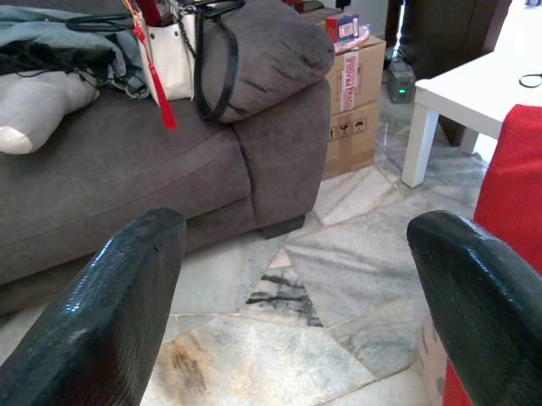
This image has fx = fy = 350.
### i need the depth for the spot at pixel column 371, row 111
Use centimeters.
104.5 cm

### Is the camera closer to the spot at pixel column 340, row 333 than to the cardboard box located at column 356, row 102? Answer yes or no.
yes

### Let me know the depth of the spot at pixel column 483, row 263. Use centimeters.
6.8 cm

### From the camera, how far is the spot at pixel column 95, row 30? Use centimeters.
74.9 cm

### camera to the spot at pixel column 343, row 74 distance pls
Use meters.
0.942 m

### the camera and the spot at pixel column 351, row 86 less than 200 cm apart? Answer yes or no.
yes

